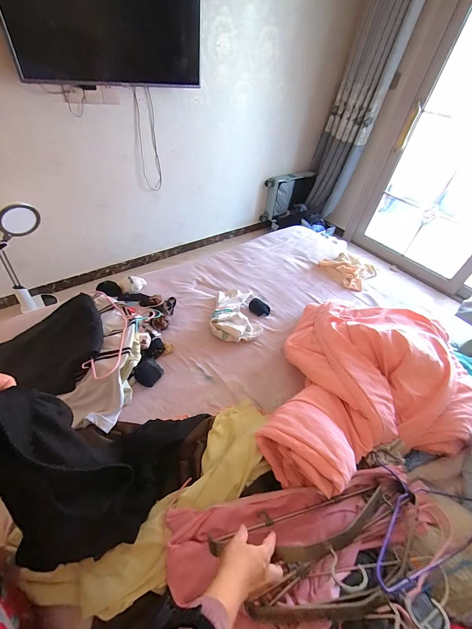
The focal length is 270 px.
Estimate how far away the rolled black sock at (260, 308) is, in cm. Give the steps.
Edges: (249, 301), (269, 315)
Physical span ≈ 10.5 cm
Span in pixels = √((269 - 249)² + (315 - 301)²) = 24 px
Distance from the camera = focal length · physical span / span in pixels = 270 · 10.5 / 24 = 118.1 cm
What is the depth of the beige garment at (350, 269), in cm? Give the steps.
Edges: (317, 262), (362, 286)
Physical span ≈ 27.9 cm
Span in pixels = √((362 - 317)² + (286 - 262)²) = 51 px
Distance from the camera = focal length · physical span / span in pixels = 270 · 27.9 / 51 = 147.7 cm
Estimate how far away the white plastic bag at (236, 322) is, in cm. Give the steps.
Edges: (210, 328), (262, 328)
Physical span ≈ 21.7 cm
Span in pixels = 262 - 210 = 52 px
Distance from the camera = focal length · physical span / span in pixels = 270 · 21.7 / 52 = 112.7 cm
